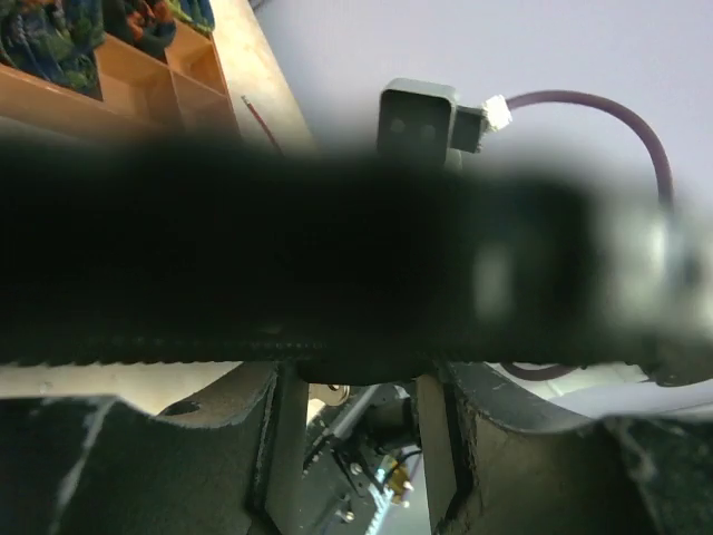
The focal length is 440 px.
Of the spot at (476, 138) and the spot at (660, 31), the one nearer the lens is the spot at (476, 138).
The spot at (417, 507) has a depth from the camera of 62 centimeters.
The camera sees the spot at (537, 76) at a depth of 70 centimeters.
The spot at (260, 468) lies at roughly 7 centimeters from the camera.
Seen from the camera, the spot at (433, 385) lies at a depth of 10 centimeters.
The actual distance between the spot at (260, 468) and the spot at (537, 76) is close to 77 centimeters.
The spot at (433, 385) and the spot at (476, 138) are 18 centimeters apart.
